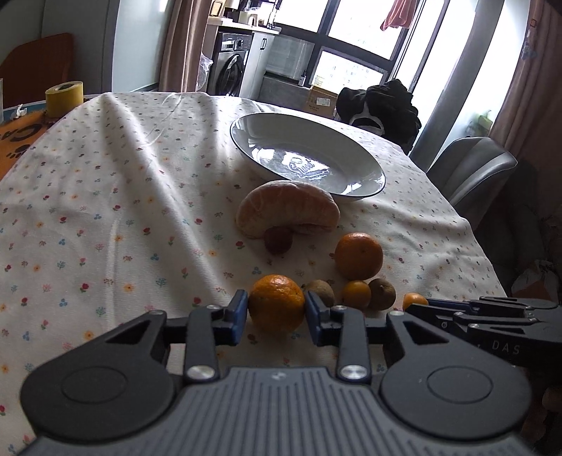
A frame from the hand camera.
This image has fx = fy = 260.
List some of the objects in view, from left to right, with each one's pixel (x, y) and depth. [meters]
1. washing machine: [231, 51], 1.464 m
2. white oval plate: [275, 146], 0.359 m
3. brown round nut: [278, 240], 0.218 m
4. pale pink bread roll: [304, 208], 0.226 m
5. cardboard box: [321, 102], 2.281 m
6. brown round nut: [325, 292], 0.185 m
7. brown round nut: [383, 295], 0.200 m
8. gray chair: [470, 172], 0.946 m

